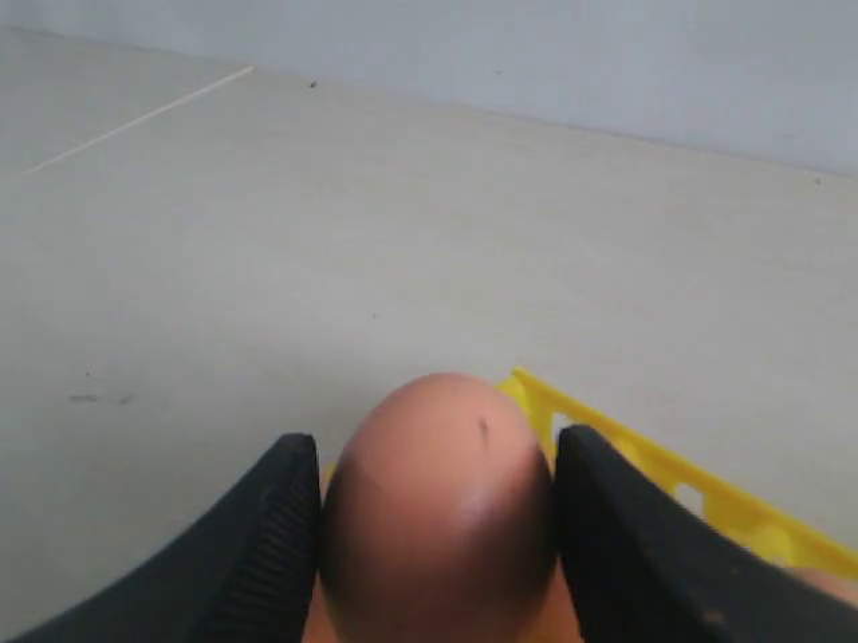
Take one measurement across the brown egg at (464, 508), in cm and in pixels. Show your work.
True span ≈ 3.9 cm
Opposite edges: (323, 508), (550, 508)
Span in the image = 550 − 323 = 227 px
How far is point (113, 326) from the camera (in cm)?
38.4
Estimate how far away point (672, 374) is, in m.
0.276
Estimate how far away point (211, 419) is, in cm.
30.9
